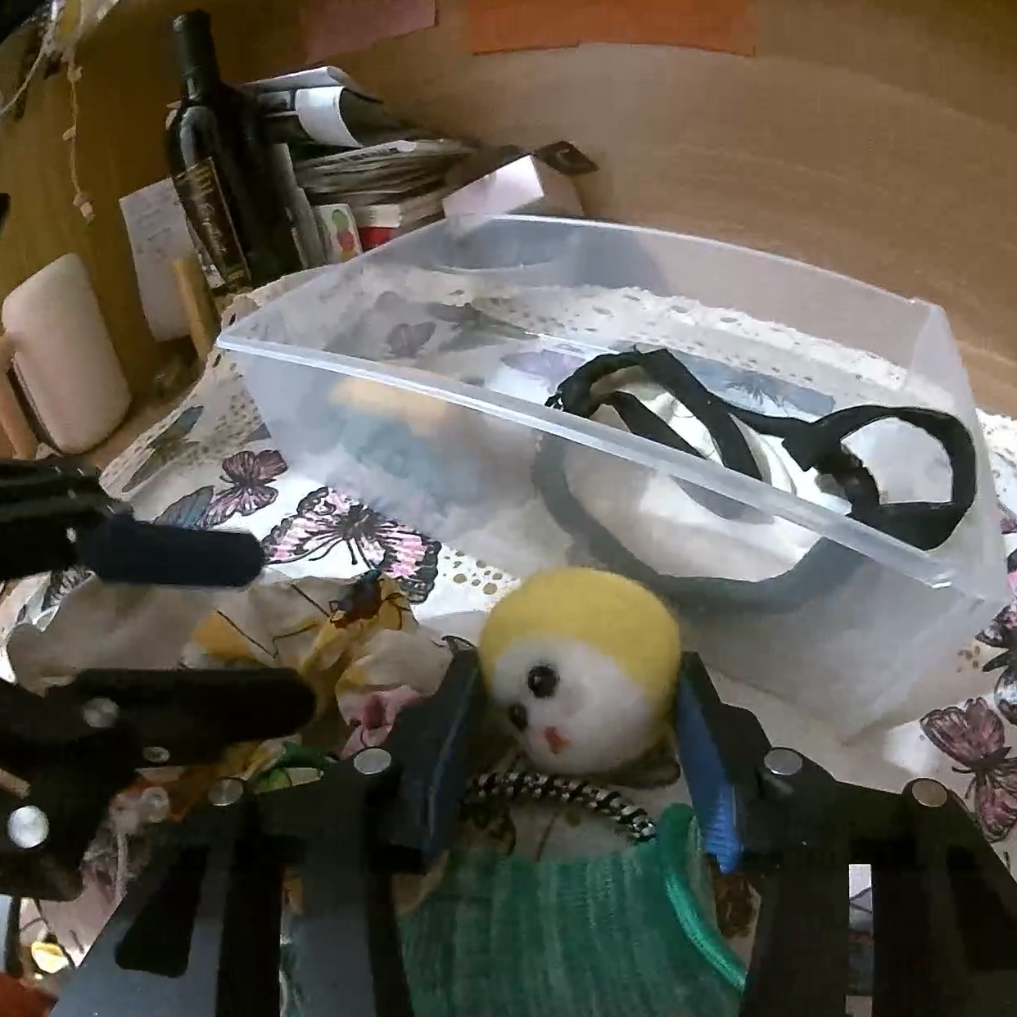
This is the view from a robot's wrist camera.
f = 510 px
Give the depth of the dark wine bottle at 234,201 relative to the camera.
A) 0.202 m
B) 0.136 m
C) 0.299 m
A
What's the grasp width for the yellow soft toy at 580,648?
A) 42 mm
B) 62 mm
A
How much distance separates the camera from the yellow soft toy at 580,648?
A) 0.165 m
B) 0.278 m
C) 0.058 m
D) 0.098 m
D
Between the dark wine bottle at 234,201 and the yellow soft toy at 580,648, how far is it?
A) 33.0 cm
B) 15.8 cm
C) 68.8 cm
A
